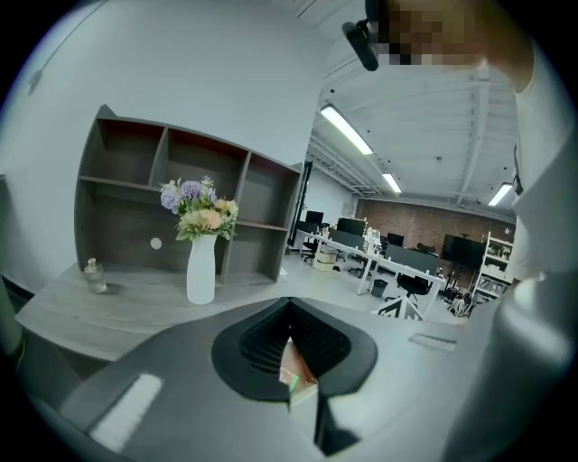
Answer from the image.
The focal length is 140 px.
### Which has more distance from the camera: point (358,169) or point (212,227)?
Point (358,169), by depth.

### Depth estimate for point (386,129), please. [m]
1.62 metres or so.

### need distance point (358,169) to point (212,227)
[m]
Best guess: 3.98 metres.

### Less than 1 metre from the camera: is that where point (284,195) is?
Yes

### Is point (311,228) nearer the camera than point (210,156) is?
No

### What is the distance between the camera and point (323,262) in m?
Roughly 2.94 metres from the viewpoint.

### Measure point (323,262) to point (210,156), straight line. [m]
Somewhere around 2.89 metres.

